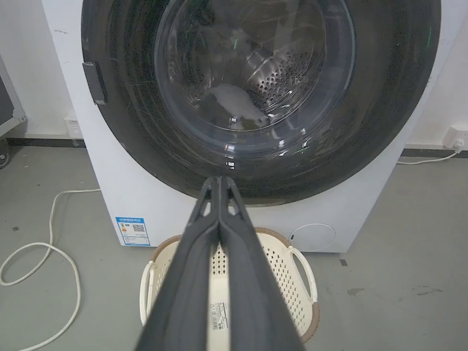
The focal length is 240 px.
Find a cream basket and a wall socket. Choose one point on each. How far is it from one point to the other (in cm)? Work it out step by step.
Cream basket: at (300, 300), depth: about 44.8 cm
Wall socket: at (458, 133), depth: about 96.1 cm
Offset across the image: about 95.6 cm
Depth offset = 96.1 - 44.8 = 51.3 cm
Distance = sqrt(offset across the image^2 + depth offset^2) = sqrt(95.6^2 + 51.3^2) = 108.5 cm
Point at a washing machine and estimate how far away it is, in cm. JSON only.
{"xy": [265, 91], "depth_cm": 43.9}
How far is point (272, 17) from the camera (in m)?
0.360
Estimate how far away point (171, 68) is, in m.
0.393
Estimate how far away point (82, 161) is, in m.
1.029
